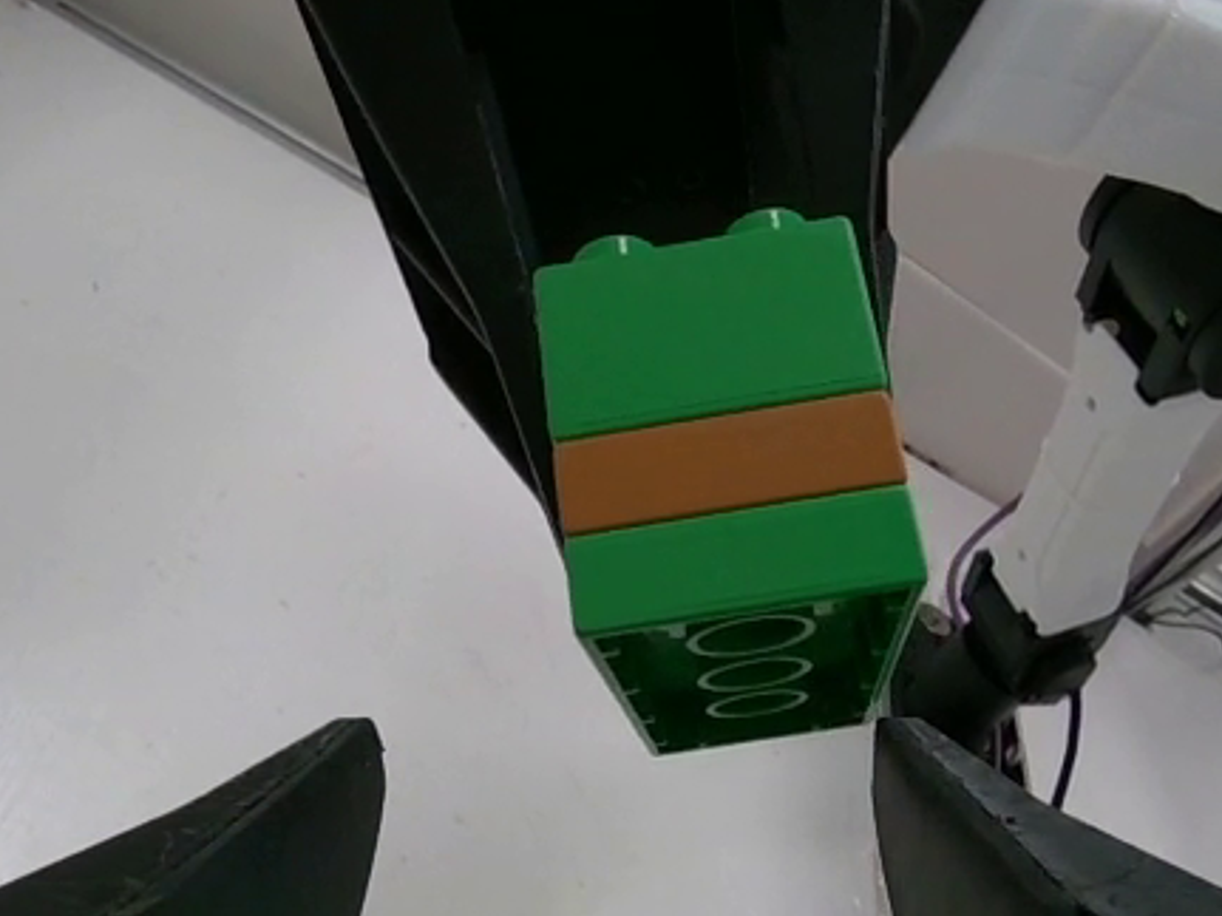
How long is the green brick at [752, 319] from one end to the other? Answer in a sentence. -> It's about 30 mm long.
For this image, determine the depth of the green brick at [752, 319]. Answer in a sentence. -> Its depth is about 103 mm.
